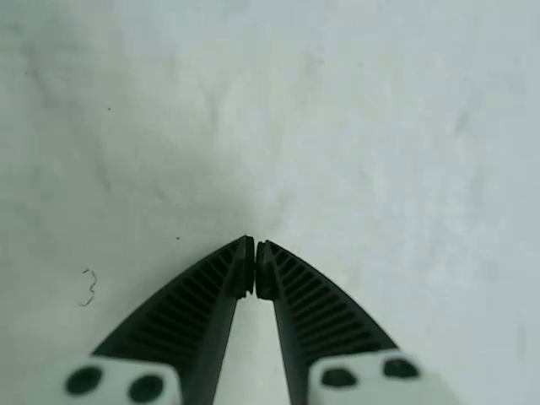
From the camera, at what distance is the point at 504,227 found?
6.25 inches

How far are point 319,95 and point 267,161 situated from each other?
33 mm

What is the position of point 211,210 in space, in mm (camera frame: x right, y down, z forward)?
(-27, 3, 152)

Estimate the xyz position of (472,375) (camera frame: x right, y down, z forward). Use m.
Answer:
(0.085, 0.075, 0.166)

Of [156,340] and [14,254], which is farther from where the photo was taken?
[14,254]

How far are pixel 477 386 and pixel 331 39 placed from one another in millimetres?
159

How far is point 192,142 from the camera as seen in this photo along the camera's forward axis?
14.9 cm

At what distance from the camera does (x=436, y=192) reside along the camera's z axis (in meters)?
0.158

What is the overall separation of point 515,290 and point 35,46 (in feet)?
0.705

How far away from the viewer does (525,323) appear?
0.166 meters

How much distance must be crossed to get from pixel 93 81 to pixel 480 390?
8.05 inches

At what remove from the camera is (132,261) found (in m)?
0.150

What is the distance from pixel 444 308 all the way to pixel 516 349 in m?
0.039

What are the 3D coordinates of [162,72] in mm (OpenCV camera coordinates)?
(-44, -50, 146)

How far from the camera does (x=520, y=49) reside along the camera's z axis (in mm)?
153

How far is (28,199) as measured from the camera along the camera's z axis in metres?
0.144

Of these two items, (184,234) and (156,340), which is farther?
(184,234)

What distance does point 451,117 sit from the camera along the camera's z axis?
0.155 m

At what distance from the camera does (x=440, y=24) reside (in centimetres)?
15.2

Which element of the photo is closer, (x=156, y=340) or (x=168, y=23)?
(x=156, y=340)

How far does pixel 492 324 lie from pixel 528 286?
0.023 m
